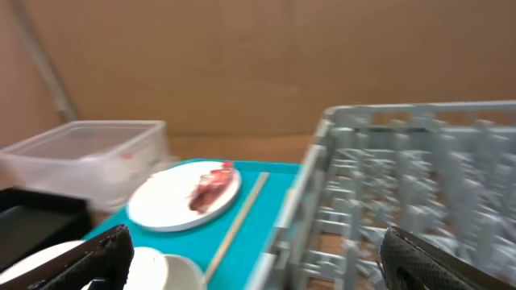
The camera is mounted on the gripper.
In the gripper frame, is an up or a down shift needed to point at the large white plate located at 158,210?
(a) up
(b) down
b
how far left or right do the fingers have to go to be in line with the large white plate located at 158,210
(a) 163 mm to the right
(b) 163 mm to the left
b
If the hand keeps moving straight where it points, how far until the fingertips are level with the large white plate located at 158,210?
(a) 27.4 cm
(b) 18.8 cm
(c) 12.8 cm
a
